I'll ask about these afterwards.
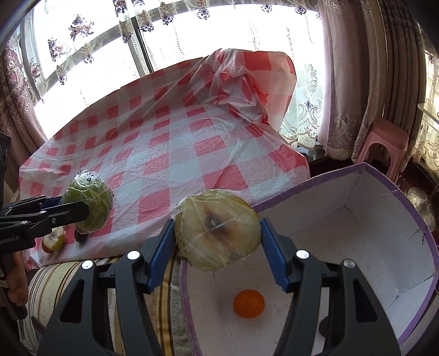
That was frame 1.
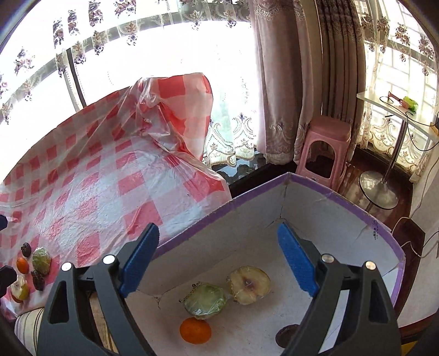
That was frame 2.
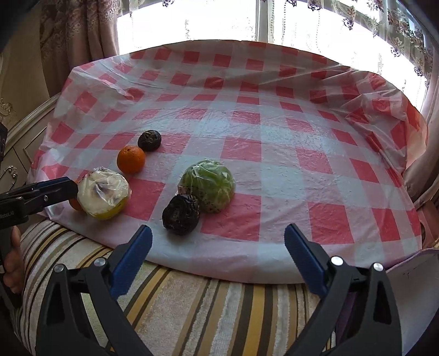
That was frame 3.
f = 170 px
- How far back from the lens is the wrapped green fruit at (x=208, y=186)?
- 16.1 cm.
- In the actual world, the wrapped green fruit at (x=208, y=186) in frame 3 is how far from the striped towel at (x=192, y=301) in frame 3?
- 10.4 cm.
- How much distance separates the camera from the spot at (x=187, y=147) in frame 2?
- 37.8 cm.
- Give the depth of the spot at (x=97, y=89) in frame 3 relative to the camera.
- 34.0 cm.
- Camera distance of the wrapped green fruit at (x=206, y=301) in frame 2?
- 18.6 cm.
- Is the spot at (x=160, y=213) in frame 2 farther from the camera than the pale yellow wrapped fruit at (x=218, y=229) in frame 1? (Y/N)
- Y.
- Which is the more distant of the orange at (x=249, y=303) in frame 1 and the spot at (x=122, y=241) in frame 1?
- The spot at (x=122, y=241) in frame 1.
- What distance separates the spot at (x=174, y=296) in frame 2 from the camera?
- 22.8 cm.
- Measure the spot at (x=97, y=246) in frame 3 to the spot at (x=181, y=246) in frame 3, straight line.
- 9.5 cm.
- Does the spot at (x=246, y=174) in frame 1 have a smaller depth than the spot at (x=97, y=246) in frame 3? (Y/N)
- N.
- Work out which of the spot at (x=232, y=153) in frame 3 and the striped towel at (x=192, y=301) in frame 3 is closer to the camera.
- The striped towel at (x=192, y=301) in frame 3.
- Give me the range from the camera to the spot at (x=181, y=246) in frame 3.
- 14.3 cm.
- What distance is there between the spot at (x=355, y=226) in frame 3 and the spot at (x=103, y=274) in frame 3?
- 23.5 cm.
